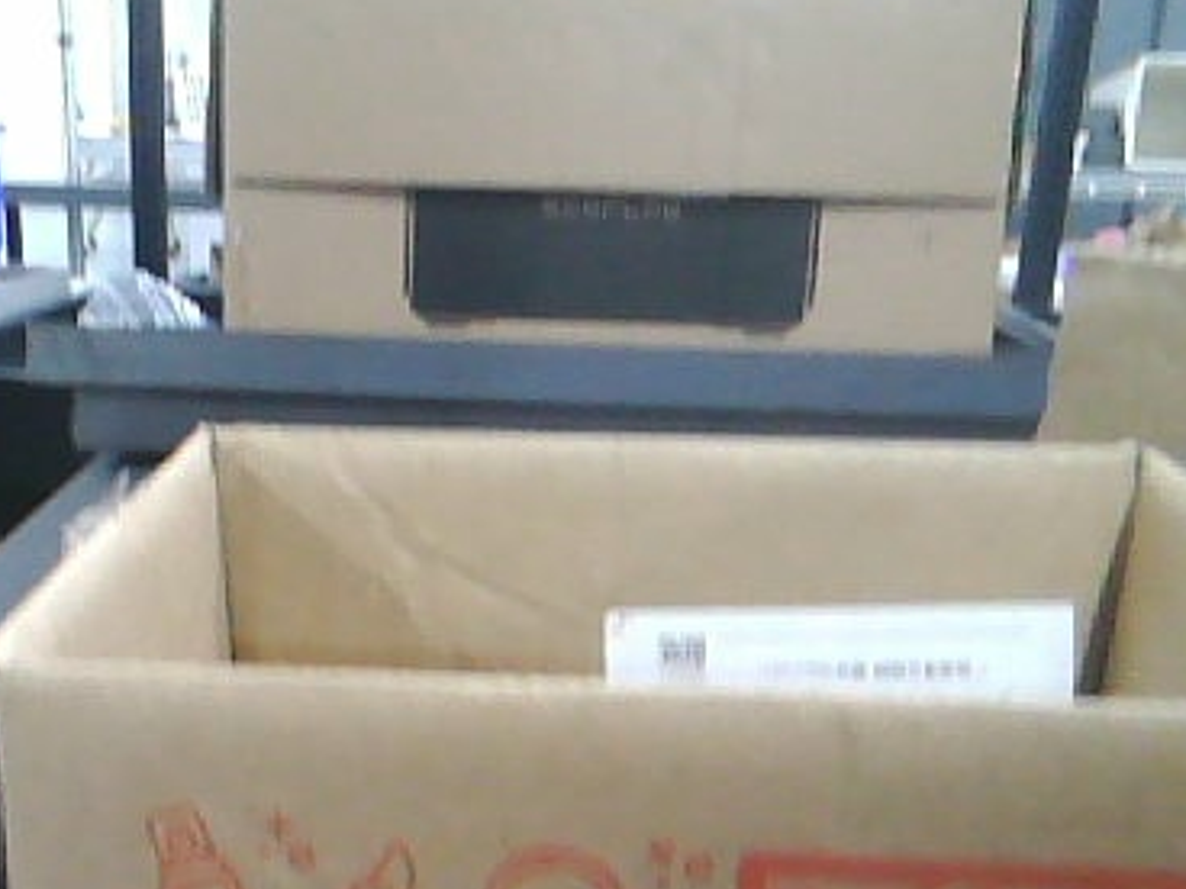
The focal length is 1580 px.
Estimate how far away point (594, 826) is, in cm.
20.6
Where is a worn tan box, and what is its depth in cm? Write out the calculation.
Position in the image: (594, 152)
Endpoints: (228, 148), (1011, 158)
Span in the image = sqrt((1011 - 228)**2 + (158 - 148)**2) = 783 px
Physical span ~ 45.1 cm
Distance = focal length * physical span / span in the image = 1580 * 45.1 / 783 = 91.0 cm
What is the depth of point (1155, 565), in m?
0.33
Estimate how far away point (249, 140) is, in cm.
92.7
